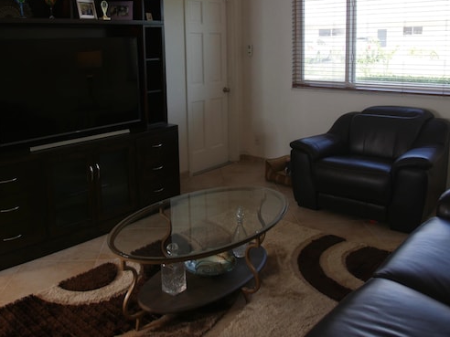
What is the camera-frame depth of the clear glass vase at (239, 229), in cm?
274.8
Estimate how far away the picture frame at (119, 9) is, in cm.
387.7
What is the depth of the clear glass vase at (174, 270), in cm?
242.8
